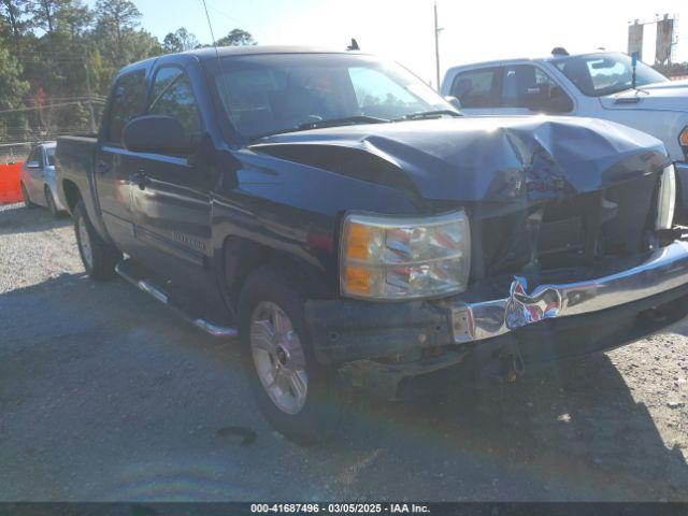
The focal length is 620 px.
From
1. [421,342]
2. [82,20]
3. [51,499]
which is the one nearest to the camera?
[421,342]

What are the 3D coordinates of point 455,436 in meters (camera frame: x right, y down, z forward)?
(0.57, 0.91, 3.17)

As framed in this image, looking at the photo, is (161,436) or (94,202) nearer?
(161,436)

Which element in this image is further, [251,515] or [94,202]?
[94,202]

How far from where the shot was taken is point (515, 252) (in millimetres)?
2674

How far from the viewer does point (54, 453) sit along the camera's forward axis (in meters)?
3.30

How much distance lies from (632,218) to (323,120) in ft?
5.85

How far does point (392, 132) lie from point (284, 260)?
2.64 ft

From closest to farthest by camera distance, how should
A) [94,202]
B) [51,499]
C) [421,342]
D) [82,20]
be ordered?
[421,342] → [51,499] → [94,202] → [82,20]

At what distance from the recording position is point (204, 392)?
3.85 metres

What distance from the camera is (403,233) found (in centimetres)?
238

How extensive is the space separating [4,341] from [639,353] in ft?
15.6

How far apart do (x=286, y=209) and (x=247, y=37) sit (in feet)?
13.5

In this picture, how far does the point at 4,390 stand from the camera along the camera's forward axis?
4102 mm

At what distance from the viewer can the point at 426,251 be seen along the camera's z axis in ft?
7.86

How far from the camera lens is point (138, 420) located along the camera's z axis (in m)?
3.56

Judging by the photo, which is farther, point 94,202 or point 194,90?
point 94,202

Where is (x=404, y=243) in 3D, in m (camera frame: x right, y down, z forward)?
(0.23, -0.06, 2.38)

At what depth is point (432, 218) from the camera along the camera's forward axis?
2396 millimetres

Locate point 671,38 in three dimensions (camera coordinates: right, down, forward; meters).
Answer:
(13.70, -9.20, 25.98)

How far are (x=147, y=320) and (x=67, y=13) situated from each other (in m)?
75.9

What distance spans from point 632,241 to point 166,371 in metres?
2.99

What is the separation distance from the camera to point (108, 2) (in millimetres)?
70250
